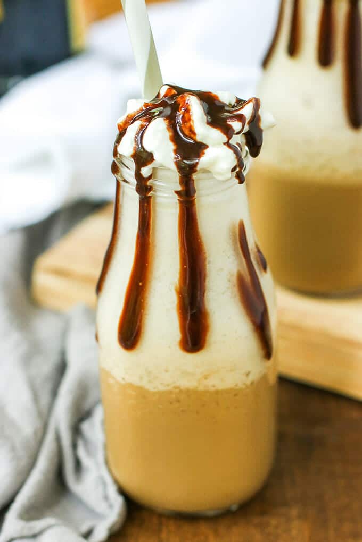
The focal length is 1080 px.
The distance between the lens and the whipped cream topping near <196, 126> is 15 inches.
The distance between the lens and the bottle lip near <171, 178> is 15 inches.
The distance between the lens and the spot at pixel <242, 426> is 17 inches.
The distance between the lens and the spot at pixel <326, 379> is 20 inches.
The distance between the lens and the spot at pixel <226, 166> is 15 inches.
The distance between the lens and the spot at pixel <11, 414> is 19 inches.
